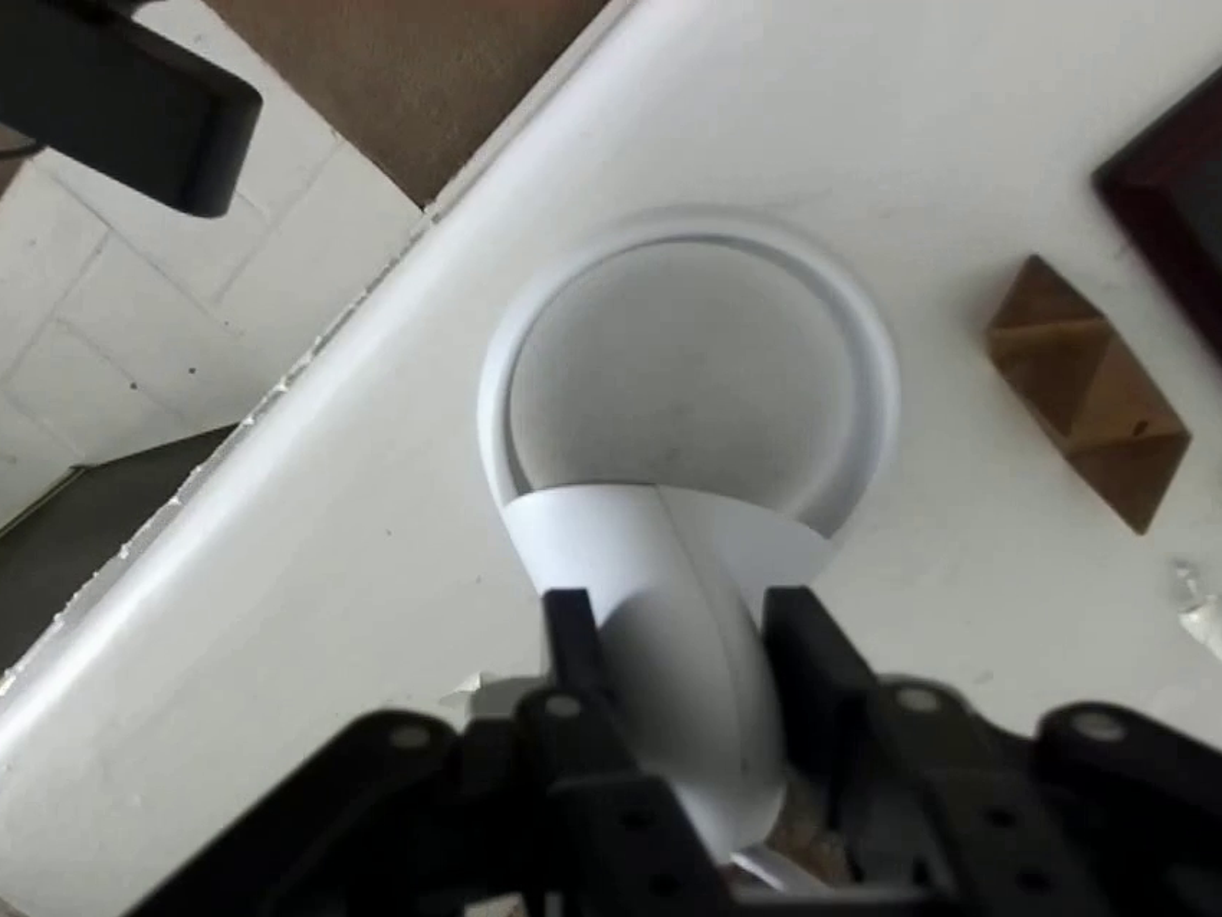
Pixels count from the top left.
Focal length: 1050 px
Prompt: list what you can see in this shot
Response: Black gripper fingers, a white object with a round end, a faceted brown piece, a dark red-edged object, a white surface, pale blocks and a black object in the top left corner.

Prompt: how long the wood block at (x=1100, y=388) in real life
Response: 6.0 centimeters

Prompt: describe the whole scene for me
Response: A wrist camera looks down past black gripper fingers at a worn white surface with a chipped edge. A smooth white object with a round, ring-like end sits at the fingers, and a faceted brown piece lies to the right. Past the edge on the left are pale brick-like blocks, brown and dark areas, and a black object.

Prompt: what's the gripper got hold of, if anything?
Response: a smooth white object with a round end

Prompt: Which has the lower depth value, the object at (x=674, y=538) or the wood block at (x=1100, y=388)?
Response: the object at (x=674, y=538)

